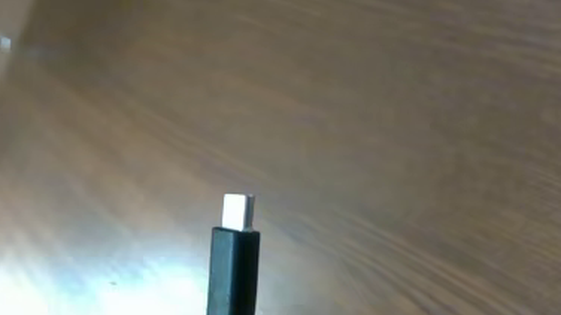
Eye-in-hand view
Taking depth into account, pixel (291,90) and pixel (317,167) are 0.077 metres apart.
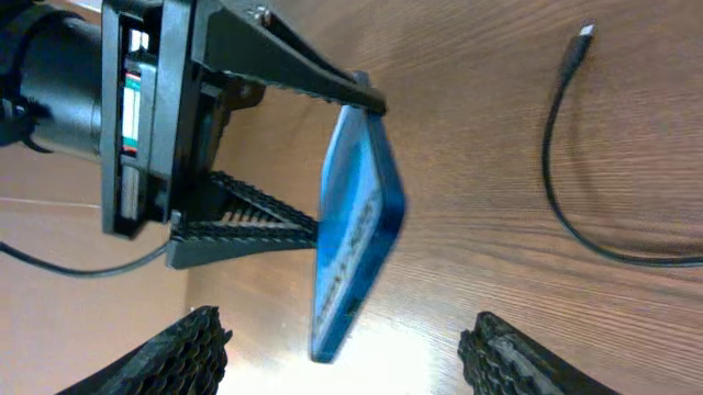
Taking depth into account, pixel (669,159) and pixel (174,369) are 0.242 metres apart.
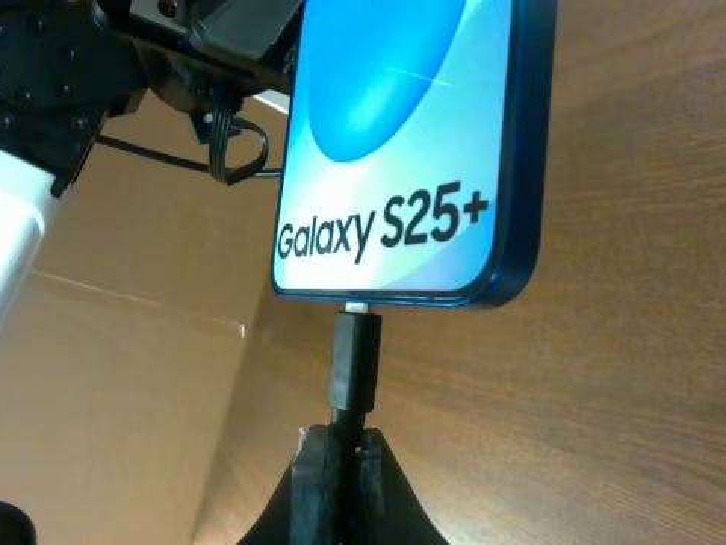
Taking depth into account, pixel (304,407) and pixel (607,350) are 0.413 metres apart.
